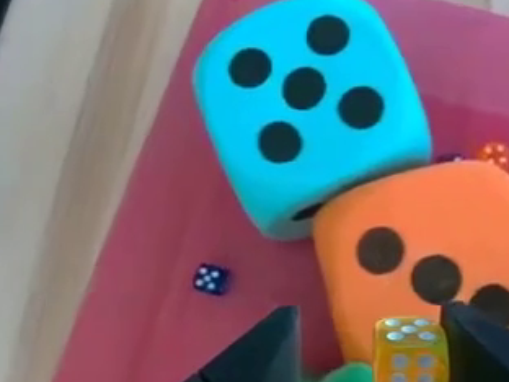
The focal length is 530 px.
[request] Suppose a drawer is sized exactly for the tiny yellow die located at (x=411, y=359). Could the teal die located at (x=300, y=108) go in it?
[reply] no
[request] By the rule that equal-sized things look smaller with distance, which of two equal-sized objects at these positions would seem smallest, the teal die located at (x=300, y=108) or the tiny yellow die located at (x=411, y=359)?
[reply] the teal die
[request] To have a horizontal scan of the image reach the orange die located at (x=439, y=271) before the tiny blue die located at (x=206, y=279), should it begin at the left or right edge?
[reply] right
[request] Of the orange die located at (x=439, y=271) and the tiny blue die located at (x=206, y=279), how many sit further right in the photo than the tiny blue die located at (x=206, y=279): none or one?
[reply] one
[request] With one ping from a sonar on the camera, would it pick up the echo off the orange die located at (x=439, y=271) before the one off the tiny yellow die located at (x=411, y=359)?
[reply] no
